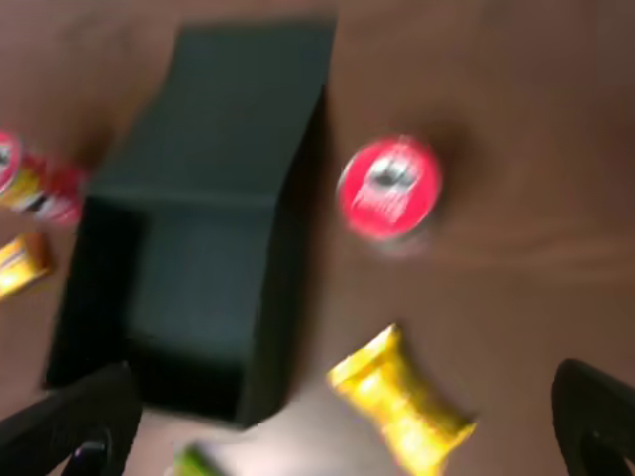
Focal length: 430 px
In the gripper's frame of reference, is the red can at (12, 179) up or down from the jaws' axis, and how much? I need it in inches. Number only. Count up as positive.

-1.9

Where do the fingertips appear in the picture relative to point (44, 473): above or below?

above

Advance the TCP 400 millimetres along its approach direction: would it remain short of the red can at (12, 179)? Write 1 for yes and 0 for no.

0

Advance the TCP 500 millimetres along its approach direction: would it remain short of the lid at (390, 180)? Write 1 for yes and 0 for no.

0

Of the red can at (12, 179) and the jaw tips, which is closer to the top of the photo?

the red can at (12, 179)

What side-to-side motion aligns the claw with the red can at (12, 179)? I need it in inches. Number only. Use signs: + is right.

-12.3

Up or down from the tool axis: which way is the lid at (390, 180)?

down

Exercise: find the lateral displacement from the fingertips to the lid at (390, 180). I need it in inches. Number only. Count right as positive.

1.4

